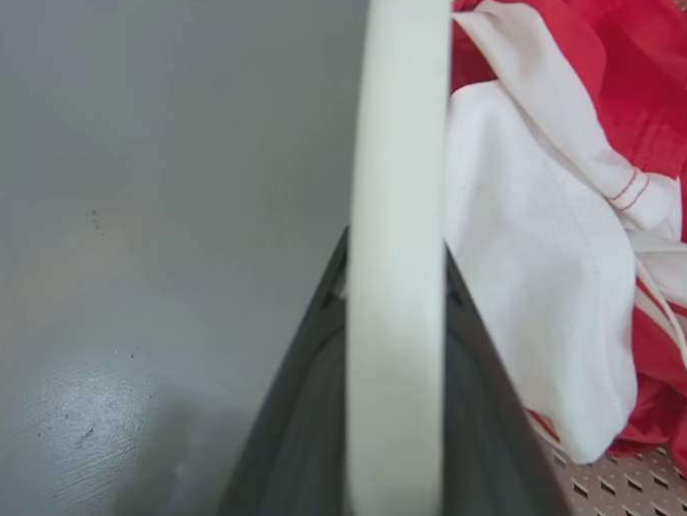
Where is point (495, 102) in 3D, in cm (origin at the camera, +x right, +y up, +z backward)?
(4.6, 4.7, -14.4)

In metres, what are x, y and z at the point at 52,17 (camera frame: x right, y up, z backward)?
(-0.187, 0.154, -0.309)

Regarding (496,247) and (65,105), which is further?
(65,105)

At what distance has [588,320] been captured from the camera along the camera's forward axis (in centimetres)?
14.6

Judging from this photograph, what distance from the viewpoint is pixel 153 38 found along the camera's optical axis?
0.31m

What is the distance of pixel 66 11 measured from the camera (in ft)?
1.01

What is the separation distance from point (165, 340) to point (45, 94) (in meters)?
0.18

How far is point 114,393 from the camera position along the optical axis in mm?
333

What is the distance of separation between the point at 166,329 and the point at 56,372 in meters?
0.07

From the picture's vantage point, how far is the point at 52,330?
0.33 metres

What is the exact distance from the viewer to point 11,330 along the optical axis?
1.064 feet

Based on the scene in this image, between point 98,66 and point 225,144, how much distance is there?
0.10 meters

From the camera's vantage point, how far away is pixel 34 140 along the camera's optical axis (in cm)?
31.6

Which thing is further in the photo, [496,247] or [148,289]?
[148,289]

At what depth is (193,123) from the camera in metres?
0.32

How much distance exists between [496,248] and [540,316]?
0.080ft

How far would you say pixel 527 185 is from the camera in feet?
0.48

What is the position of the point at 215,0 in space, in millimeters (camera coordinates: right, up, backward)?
(-85, 170, -314)

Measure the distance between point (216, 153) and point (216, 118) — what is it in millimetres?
23

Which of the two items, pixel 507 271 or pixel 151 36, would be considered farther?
pixel 151 36

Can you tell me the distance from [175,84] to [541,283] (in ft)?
0.88
